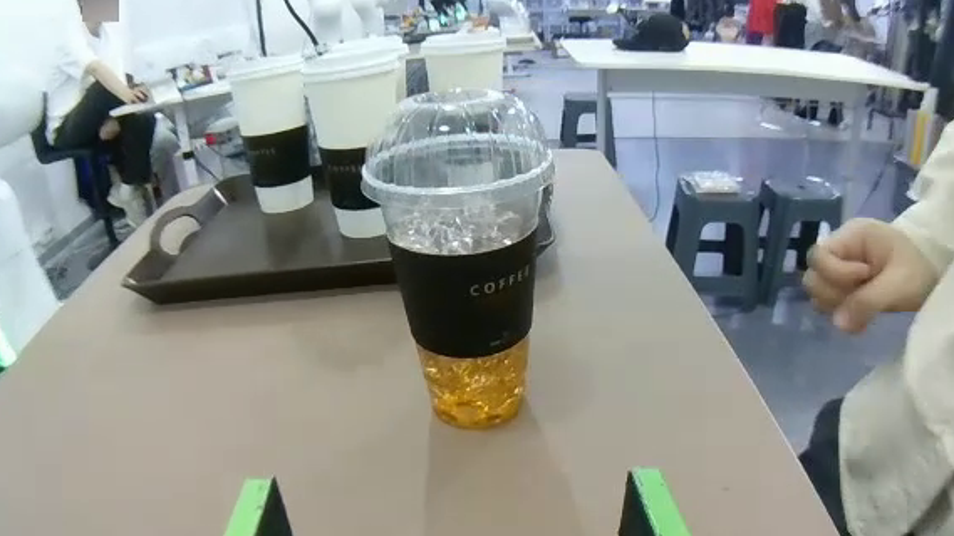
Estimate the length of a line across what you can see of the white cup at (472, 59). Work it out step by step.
Physical span ≈ 7.5 cm
Opposite edges: (426, 61), (502, 59)
Span in the image = √((502 - 426)² + (61 - 59)²) = 76 px
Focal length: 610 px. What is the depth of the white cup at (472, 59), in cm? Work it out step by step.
Depth = focal length × physical span / span in the image = 610 × 7.5 / 76 = 60.2 cm
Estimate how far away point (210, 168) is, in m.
2.38
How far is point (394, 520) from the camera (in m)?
0.28
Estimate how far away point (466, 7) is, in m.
2.39
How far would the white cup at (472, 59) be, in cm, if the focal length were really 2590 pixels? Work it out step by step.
Depth = focal length × physical span / span in the image = 2590 × 7.5 / 76 = 255.6 cm
